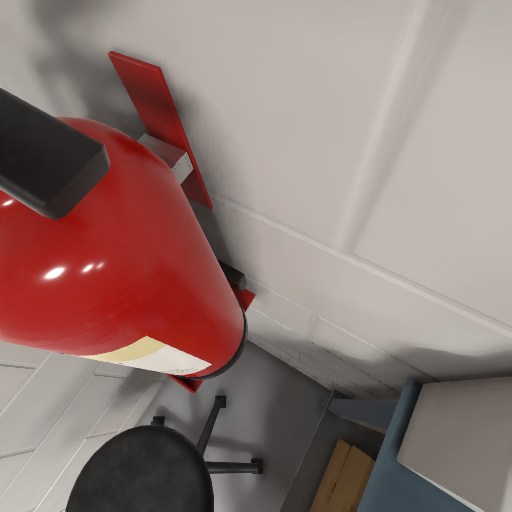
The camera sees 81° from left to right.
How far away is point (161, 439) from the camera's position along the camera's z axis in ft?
2.259

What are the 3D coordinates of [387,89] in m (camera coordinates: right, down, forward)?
(0.050, -0.064, 0.113)

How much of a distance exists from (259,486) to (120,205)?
4.221ft

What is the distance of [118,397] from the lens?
0.978m

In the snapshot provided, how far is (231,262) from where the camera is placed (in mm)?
426

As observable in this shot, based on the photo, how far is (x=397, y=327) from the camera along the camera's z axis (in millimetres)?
297

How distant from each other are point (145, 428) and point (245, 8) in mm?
823

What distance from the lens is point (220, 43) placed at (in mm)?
136

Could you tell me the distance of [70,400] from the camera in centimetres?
76.3

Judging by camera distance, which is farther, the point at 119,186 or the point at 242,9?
the point at 119,186

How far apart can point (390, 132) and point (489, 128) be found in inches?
1.38

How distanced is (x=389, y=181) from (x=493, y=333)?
153 mm

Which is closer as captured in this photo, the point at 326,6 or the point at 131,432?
the point at 326,6

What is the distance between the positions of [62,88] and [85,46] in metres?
0.090

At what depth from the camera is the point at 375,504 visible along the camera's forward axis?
0.342m

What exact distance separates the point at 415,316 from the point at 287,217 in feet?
0.466

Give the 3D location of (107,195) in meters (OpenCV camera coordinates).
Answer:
(-0.072, -0.029, 0.144)

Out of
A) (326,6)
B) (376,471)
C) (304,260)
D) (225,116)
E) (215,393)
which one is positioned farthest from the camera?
(215,393)

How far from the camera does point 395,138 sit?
0.129m

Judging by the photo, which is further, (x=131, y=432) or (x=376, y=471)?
(x=131, y=432)

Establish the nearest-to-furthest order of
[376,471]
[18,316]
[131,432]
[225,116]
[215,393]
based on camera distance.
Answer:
[18,316] < [225,116] < [376,471] < [131,432] < [215,393]

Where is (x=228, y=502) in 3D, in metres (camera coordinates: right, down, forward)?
(-0.100, 0.895, 1.077)

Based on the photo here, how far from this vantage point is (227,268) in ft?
1.447
